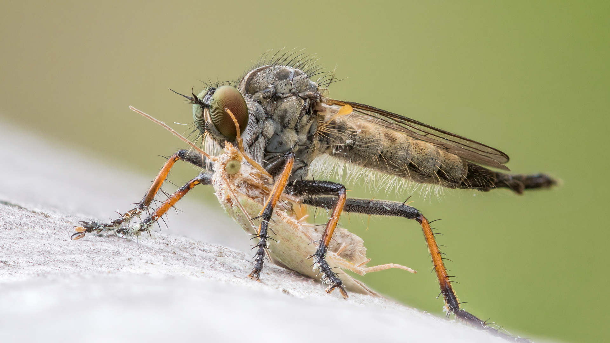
Query: Figure out the length of the robber fly at x=338, y=134. Answer in meters. Number only.
Result: 0.016
